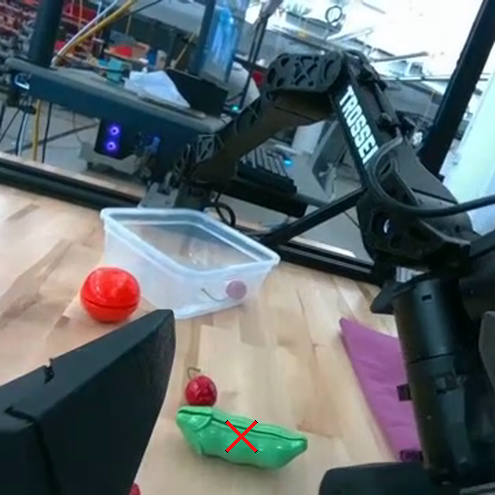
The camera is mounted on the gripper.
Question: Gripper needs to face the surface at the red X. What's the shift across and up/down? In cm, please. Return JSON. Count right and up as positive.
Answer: {"right_cm": -4.5, "up_cm": -17.6}

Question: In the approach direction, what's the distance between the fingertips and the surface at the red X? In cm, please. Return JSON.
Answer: {"result_cm": 15.6}

